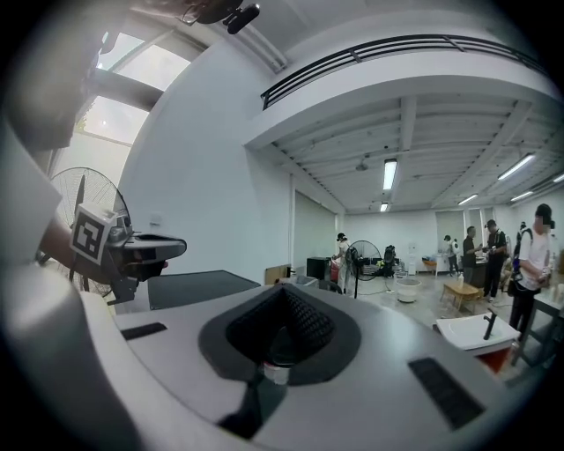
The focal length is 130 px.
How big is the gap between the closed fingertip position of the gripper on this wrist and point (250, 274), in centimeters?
176.6

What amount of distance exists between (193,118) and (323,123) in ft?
5.388

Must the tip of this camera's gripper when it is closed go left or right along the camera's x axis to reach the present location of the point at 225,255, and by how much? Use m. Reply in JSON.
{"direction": "left", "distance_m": 0.663}

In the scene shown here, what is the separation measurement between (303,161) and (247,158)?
121.9 cm

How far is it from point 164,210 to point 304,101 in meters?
1.748

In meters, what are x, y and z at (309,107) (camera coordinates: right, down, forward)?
(0.258, -1.136, 1.081)

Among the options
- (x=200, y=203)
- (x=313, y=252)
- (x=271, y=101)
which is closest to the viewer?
(x=200, y=203)

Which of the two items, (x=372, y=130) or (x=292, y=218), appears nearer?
(x=372, y=130)

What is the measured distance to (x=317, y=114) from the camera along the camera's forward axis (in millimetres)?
1165

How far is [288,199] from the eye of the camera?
2.499m

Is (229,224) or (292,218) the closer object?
(229,224)

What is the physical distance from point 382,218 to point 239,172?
5194 millimetres

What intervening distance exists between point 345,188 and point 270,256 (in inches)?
109.28

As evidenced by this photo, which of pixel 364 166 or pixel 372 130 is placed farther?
pixel 364 166

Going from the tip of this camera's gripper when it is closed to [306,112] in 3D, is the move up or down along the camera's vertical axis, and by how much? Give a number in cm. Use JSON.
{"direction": "up", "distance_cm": 118.0}

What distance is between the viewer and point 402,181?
8.094ft

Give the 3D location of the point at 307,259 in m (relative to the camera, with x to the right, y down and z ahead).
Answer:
(0.502, 0.836, 2.794)

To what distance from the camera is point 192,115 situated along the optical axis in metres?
1.103

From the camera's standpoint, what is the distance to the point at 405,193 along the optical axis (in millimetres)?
2959

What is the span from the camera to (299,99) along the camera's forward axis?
1.172m

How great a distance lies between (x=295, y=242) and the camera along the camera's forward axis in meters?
2.670

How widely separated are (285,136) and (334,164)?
1.148 meters

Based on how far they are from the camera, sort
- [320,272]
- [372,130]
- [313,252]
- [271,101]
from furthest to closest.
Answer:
[313,252] > [320,272] > [271,101] > [372,130]

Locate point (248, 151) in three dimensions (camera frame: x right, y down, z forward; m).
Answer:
(-0.515, -0.991, 1.762)

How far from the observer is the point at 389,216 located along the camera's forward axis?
14.160 feet

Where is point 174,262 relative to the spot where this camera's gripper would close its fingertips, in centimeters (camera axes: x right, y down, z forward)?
(-100.0, 33.8, 89.7)

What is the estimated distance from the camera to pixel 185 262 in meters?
1.079
